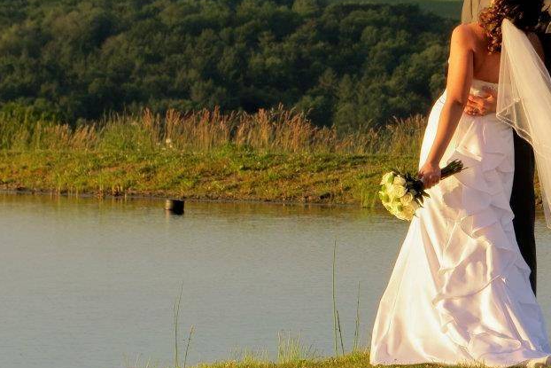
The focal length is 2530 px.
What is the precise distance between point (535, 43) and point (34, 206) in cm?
1966

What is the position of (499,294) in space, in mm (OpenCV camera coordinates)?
(1109, 549, 12583)

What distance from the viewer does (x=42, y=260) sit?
23.8 m

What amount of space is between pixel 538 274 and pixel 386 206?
9098 millimetres

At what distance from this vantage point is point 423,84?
78.6 m

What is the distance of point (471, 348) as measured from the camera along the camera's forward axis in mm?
12301

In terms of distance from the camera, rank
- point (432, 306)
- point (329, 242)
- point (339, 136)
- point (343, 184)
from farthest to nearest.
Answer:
point (339, 136) → point (343, 184) → point (329, 242) → point (432, 306)

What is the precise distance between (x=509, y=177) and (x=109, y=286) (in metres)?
8.21

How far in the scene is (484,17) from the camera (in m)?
12.9

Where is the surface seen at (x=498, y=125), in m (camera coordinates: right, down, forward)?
(1.15, -0.30, 13.13)

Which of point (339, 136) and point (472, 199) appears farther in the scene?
point (339, 136)

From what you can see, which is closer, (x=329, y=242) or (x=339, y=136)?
(x=329, y=242)

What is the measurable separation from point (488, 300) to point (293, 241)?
13.4 metres

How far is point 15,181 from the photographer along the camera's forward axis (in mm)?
36920

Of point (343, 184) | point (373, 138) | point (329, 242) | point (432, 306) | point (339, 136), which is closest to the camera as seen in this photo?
point (432, 306)

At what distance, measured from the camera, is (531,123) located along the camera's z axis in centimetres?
1305

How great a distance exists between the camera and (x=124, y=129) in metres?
41.9

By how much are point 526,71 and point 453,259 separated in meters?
1.02

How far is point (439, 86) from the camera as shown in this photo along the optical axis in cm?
7756

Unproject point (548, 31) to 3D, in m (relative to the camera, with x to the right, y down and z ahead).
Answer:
(1.47, -0.82, 13.62)

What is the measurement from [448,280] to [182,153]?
25.3m

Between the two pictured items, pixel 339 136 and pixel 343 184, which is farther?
pixel 339 136

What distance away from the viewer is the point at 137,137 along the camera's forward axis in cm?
4022
